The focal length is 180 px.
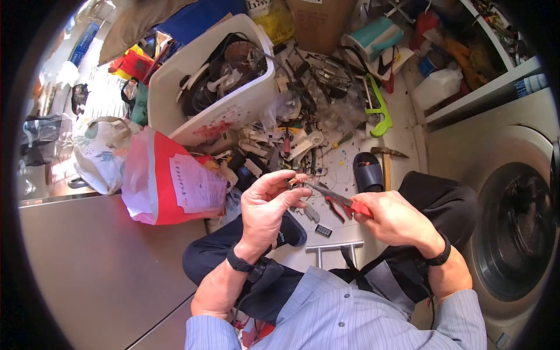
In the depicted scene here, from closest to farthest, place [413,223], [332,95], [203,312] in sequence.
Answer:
[413,223]
[203,312]
[332,95]

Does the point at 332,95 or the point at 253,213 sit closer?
the point at 253,213

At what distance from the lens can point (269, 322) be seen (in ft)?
1.199

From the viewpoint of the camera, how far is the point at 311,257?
0.766m

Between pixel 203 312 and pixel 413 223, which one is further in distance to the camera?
pixel 203 312

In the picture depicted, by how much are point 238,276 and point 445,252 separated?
365 mm

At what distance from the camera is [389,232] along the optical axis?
0.224 metres

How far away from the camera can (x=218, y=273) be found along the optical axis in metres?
0.287

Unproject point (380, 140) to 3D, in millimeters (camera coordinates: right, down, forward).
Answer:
(380, -175, 687)

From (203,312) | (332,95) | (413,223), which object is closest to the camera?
(413,223)

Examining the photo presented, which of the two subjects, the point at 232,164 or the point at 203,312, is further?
the point at 232,164

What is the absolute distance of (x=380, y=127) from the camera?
58.6 centimetres

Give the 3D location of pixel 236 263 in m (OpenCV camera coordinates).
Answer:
(-0.093, 0.140, 0.272)

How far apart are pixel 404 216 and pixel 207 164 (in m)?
0.672

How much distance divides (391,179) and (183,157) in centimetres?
79.2

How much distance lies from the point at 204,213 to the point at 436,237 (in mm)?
634

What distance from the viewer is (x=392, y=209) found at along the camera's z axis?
234 mm

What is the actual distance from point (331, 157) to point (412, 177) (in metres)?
0.353

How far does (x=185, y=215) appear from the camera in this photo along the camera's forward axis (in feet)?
1.451

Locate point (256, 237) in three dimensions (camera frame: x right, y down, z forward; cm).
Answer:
(-5.2, 8.4, 25.7)

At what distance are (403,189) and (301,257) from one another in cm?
53.8

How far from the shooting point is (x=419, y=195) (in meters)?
0.363

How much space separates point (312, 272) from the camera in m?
0.425
